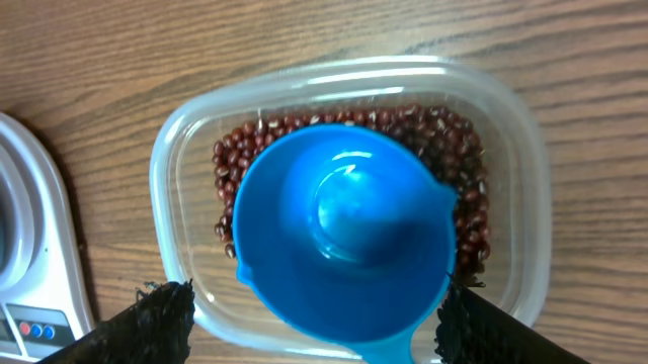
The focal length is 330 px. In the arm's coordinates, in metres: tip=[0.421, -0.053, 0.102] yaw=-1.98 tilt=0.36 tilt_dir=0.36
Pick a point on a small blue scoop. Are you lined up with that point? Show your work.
Small blue scoop: pixel (345, 228)
Going straight down, the gripper lands at: (357, 228)
Gap right in the image ≈ -0.006 m
Gap up in the image ≈ -0.001 m
Image right, in the arm's axes = (cos(yaw), sin(yaw)) = (cos(-1.98), sin(-1.98)) = (-0.398, -0.917)
Image up, in the arm's axes = (-sin(yaw), cos(yaw)) = (0.917, -0.398)
Move = gap right × image right + gap up × image up = -0.006 × (-0.398, -0.917) + (-0.001) × (0.917, -0.398) = (0.001, 0.006) m
New position = tip + move = (0.421, -0.053) + (0.001, 0.006) = (0.422, -0.047) m
Length of the move = √(0.001² + 0.006²) = 0.006 m
Lined up (within 0.02 m)? 0.006 < 0.02, so yes
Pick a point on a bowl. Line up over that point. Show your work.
Bowl: pixel (516, 288)
Going straight down, the gripper lands at: (357, 228)
Gap right in the image ≈ 0.062 m
Gap up in the image ≈ -0.008 m
Image right, in the arm's axes = (cos(yaw), sin(yaw)) = (cos(-1.98), sin(-1.98)) = (-0.398, -0.917)
Image up, in the arm's axes = (-sin(yaw), cos(yaw)) = (0.917, -0.398)
Move = gap right × image right + gap up × image up = 0.062 × (-0.398, -0.917) + (-0.008) × (0.917, -0.398) = (-0.032, -0.054) m
New position = tip + move = (0.421, -0.053) + (-0.032, -0.054) = (0.389, -0.107) m
Length of the move = √((-0.032)² + (-0.054)²) = 0.063 m
Lined up already (within 0.02 m)? 0.063 ≥ 0.02, so no
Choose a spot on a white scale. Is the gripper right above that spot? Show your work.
White scale: pixel (46, 317)
Going straight down, the gripper lands at: (357, 228)
Gap right in the image ≈ -0.257 m
Gap up in the image ≈ -0.107 m
Image right, in the arm's axes = (cos(yaw), sin(yaw)) = (cos(-1.98), sin(-1.98)) = (-0.398, -0.917)
Image up, in the arm's axes = (-sin(yaw), cos(yaw)) = (0.917, -0.398)
Move = gap right × image right + gap up × image up = -0.257 × (-0.398, -0.917) + (-0.107) × (0.917, -0.398) = (0.004, 0.278) m
New position = tip + move = (0.421, -0.053) + (0.004, 0.278) = (0.425, 0.225) m
Length of the move = √(0.004² + 0.278²) = 0.278 m
Lined up (within 0.02 m)? 0.278 ≥ 0.02, so no
